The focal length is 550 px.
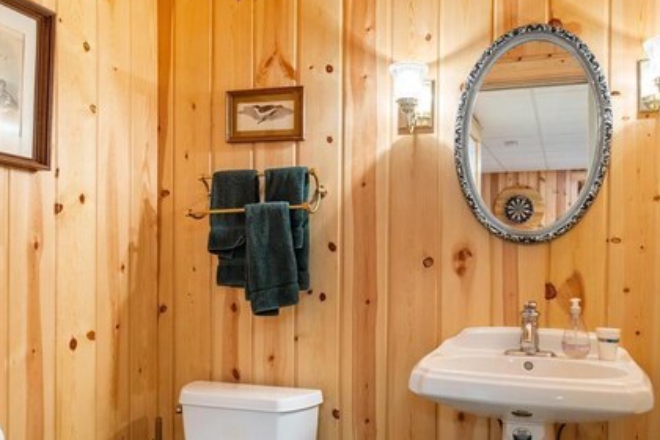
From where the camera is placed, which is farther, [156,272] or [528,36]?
[156,272]

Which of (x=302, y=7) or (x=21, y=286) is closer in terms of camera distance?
(x=21, y=286)

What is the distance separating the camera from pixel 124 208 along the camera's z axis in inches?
82.4

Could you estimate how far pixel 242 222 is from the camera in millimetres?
1991

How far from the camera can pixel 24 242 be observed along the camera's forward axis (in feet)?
5.53

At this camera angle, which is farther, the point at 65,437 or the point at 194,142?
the point at 194,142

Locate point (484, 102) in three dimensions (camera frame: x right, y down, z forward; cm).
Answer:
(52, -39, 186)

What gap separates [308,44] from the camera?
2092 millimetres

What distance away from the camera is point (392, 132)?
195cm

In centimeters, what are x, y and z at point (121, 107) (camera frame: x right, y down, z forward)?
(-76, -41, 210)

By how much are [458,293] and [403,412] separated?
46 centimetres

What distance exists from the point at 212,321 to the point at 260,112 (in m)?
0.82

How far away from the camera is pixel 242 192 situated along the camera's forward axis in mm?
2022

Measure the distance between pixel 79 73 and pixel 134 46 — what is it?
0.31 metres

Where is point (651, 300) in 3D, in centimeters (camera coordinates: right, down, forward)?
(99, 25, 163)

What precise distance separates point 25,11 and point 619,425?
7.12ft

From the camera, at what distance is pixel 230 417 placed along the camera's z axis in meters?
1.84

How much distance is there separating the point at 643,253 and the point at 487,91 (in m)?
0.72

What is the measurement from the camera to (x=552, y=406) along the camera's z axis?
1244 mm

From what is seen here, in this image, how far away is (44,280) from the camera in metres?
1.74

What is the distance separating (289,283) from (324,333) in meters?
0.25
